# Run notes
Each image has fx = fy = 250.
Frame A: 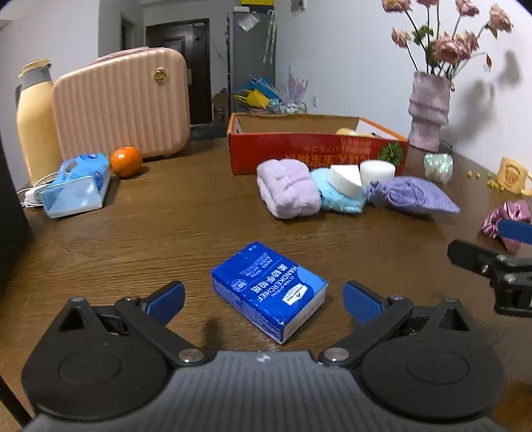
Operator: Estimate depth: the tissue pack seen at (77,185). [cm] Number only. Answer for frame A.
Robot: 28.2
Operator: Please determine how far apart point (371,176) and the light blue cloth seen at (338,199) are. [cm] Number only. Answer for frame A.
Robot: 10.7
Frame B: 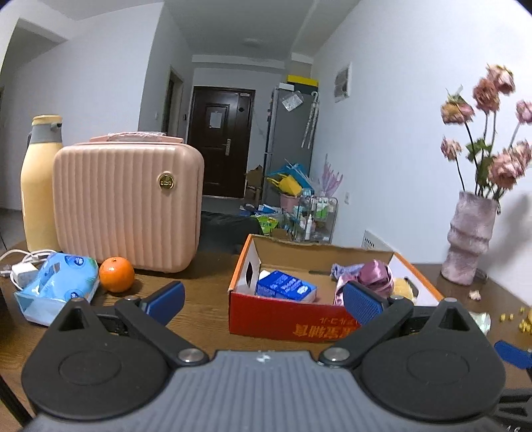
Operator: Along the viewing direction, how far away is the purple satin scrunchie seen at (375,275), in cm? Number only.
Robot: 32.5
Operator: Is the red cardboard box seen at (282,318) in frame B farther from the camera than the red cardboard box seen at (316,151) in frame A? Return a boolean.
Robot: False
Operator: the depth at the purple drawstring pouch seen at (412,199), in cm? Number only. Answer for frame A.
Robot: 28.2
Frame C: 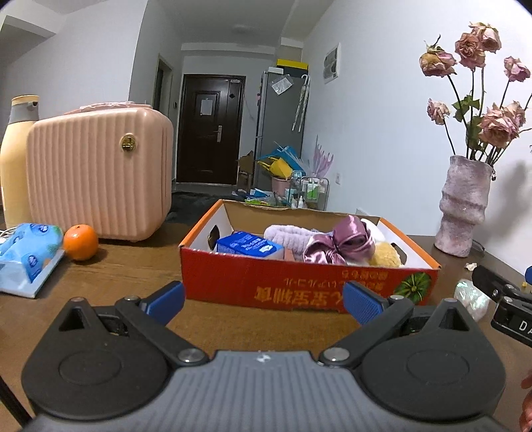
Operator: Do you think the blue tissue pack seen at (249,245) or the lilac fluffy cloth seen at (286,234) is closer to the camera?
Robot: blue tissue pack
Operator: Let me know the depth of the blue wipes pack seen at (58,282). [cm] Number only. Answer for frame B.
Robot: 24.6
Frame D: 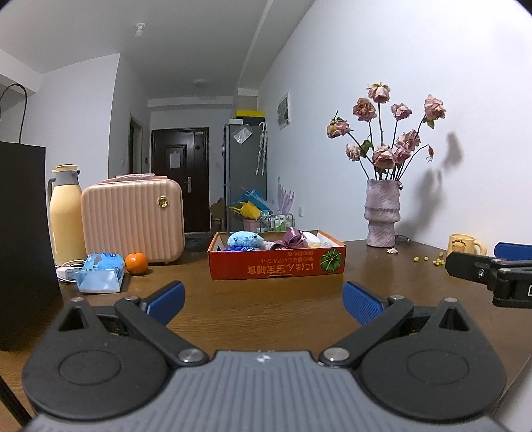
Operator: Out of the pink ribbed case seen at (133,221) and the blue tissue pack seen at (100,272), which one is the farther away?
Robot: pink ribbed case
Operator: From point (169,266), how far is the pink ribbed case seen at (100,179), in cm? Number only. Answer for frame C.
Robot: 19.0
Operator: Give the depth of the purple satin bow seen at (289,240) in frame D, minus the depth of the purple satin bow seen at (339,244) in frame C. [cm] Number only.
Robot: 29.6
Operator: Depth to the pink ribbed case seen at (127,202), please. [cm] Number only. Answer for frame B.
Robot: 37.5
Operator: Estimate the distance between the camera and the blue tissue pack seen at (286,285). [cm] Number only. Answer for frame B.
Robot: 34.5
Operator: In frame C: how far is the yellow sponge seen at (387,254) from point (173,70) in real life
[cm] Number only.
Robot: 436.0
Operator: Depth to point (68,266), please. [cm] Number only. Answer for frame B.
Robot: 28.3
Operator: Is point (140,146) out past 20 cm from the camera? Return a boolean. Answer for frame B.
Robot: True
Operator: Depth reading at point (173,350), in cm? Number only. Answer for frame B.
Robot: 6.1
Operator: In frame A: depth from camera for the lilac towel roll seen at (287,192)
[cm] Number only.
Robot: 26.5
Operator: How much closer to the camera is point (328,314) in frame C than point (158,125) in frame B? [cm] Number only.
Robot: 257.8
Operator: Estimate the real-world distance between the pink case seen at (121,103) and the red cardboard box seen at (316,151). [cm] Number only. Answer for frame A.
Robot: 38.3
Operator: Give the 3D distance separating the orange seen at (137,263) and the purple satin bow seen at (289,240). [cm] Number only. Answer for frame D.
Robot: 38.6
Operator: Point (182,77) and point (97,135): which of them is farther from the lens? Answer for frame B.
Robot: point (182,77)
